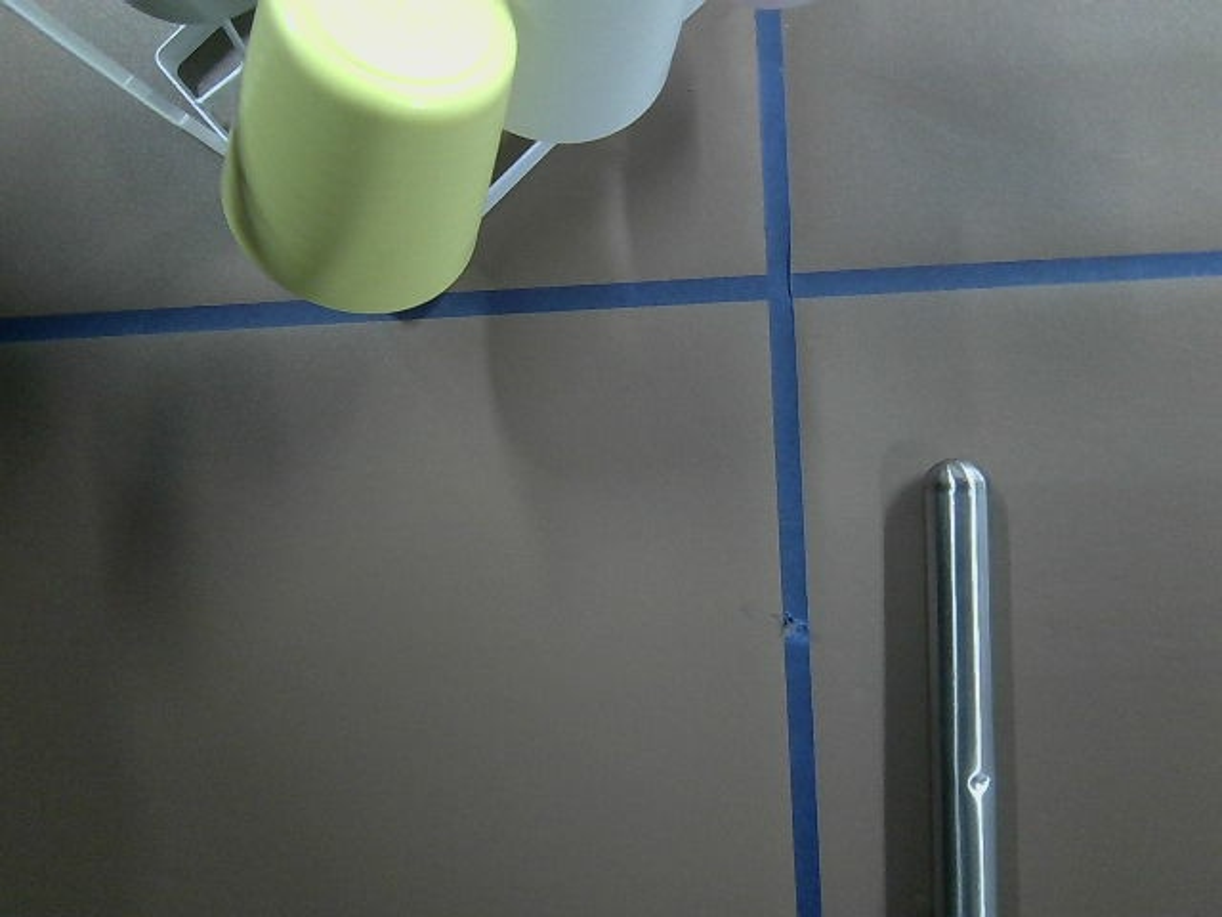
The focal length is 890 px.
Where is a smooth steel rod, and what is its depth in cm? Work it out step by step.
Pixel: (955, 690)
Endpoints: (933, 689), (992, 688)
Size in the image = sqrt((992 - 933)^2 + (689 - 688)^2) = 59 px
Real size ≈ 2.1 cm
Distance = focal length * real size / size in the image = 890 * 2.1 / 59 = 31.7 cm
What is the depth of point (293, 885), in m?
0.356
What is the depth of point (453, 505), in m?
0.351
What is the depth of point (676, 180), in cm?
34.6
